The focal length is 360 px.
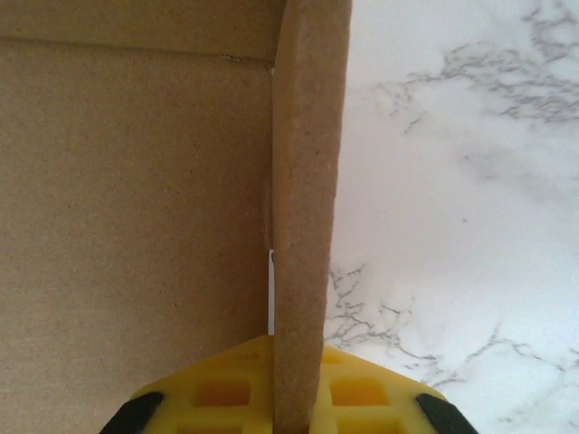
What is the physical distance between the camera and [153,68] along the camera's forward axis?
9.2 cm

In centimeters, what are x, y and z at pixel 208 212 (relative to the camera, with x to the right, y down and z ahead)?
(-2.3, -0.2, 10.1)

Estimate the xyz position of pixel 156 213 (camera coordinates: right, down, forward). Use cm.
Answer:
(-3.7, -0.2, 9.8)

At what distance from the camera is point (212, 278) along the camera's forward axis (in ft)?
0.341

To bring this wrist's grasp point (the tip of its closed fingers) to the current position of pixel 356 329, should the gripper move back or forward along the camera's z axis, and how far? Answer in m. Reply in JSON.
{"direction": "forward", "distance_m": 0.029}

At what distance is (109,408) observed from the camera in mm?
104

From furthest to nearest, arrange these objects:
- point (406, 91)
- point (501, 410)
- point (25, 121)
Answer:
1. point (501, 410)
2. point (406, 91)
3. point (25, 121)

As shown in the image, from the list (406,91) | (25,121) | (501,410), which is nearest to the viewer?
(25,121)

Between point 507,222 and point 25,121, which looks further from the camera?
point 507,222

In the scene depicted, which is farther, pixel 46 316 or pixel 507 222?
pixel 507 222

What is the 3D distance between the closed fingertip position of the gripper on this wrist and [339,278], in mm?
34

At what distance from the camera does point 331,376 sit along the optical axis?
7.0 centimetres

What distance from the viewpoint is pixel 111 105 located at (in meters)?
0.092

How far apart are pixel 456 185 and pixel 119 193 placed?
10.9 cm

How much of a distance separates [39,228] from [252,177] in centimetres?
5.8

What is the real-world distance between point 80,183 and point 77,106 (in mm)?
20

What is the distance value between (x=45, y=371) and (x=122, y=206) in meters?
0.052

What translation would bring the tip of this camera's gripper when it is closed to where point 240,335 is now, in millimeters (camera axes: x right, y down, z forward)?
(-15, -1, 14)

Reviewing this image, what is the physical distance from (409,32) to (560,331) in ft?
0.437

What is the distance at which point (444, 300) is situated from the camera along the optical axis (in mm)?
130

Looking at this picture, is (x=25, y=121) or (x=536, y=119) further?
(x=536, y=119)

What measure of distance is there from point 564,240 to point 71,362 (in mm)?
180

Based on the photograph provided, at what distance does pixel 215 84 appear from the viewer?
0.312ft

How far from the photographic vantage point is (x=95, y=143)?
9.3 cm

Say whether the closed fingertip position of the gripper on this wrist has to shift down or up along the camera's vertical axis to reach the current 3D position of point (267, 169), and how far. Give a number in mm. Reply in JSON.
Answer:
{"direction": "up", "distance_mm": 50}

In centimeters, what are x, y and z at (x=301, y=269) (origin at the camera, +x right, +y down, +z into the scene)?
(0.2, 0.7, 5.1)

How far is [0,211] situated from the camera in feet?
0.301
